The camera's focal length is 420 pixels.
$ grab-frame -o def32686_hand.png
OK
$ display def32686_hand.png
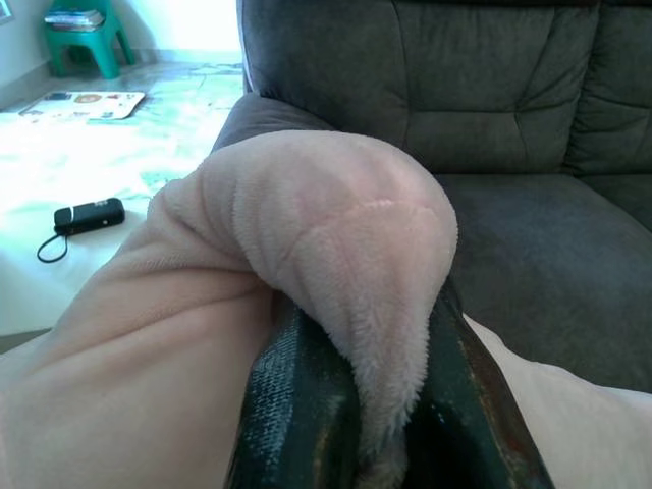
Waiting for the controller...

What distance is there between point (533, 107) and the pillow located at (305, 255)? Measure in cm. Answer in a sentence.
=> The 3D distance between point (533, 107) and the pillow located at (305, 255) comes to 93.1 centimetres.
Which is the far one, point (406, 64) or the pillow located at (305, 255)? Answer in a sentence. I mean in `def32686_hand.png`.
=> Of point (406, 64) and the pillow located at (305, 255), the more distant from the viewpoint is point (406, 64).
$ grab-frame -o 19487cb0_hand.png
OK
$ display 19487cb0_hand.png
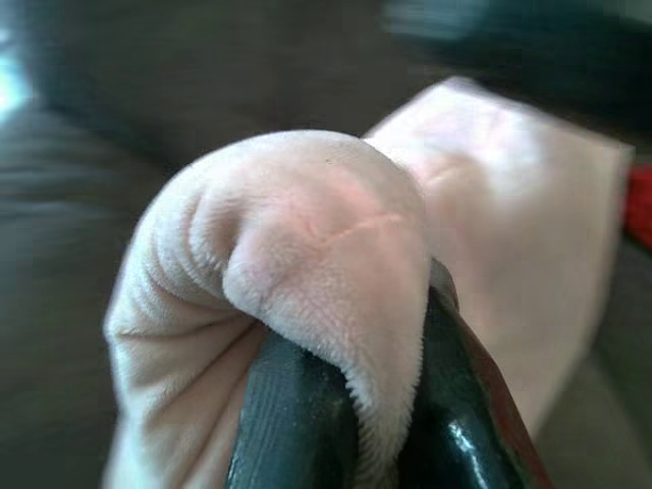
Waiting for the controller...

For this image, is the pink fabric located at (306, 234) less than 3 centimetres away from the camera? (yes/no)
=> no
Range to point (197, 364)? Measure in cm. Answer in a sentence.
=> The photo places point (197, 364) at a depth of 9.1 centimetres.
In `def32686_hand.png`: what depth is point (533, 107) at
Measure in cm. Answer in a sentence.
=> Point (533, 107) appears at a camera distance of 84.0 centimetres.
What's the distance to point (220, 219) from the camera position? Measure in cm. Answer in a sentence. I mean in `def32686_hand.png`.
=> In camera coordinates, point (220, 219) has a depth of 9.0 centimetres.
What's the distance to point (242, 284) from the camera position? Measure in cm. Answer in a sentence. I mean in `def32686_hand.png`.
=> Point (242, 284) appears at a camera distance of 10.1 centimetres.
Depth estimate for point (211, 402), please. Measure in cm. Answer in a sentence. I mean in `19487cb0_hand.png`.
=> The camera is separated from point (211, 402) by 9.3 centimetres.
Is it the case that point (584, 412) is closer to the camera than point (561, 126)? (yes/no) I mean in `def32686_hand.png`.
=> yes
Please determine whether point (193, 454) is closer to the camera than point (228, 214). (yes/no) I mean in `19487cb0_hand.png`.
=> no
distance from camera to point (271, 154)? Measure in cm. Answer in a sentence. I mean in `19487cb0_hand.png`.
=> Point (271, 154) has a depth from the camera of 7.0 centimetres.
